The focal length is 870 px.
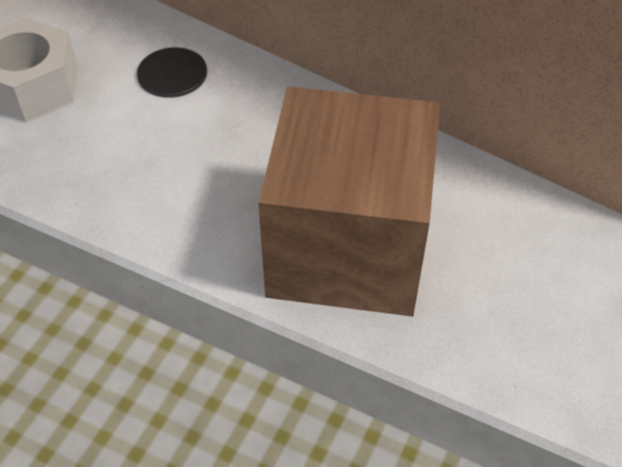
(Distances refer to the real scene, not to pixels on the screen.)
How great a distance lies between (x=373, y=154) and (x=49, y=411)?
3.765 feet

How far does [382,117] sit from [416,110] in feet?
0.034

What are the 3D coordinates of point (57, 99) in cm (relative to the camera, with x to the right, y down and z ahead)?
(-9.0, -4.8, 31.0)

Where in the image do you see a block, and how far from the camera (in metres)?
(348, 200), 0.229 metres

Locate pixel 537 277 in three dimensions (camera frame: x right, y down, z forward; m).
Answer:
(0.070, 0.014, 0.268)

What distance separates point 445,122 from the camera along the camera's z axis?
0.303 m

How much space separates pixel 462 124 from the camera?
0.298 meters

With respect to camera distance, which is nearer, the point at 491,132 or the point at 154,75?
the point at 491,132

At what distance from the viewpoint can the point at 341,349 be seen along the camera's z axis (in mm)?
253

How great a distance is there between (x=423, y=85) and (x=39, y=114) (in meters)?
0.136

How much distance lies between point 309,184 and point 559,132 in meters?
0.092

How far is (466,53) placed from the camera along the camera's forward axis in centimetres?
27.6

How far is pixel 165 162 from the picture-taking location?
0.298 metres

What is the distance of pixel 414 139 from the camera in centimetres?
24.2

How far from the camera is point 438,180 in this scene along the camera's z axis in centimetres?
29.2

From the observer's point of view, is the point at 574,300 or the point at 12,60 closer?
the point at 574,300

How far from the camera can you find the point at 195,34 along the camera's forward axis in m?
0.339

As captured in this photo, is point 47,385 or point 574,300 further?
point 47,385
